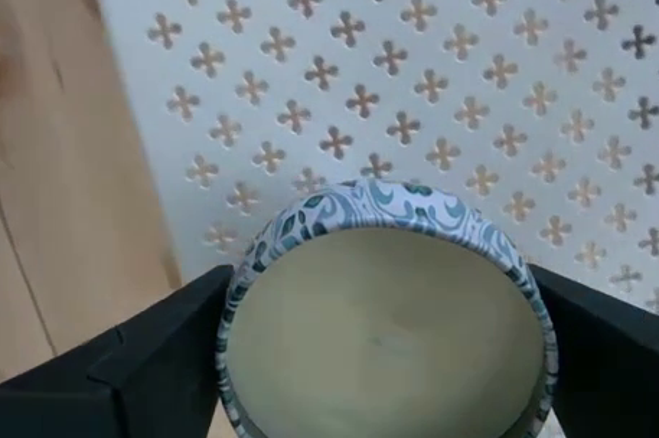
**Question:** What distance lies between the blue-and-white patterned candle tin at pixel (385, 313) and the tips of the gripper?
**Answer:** That's about 1.2 in.

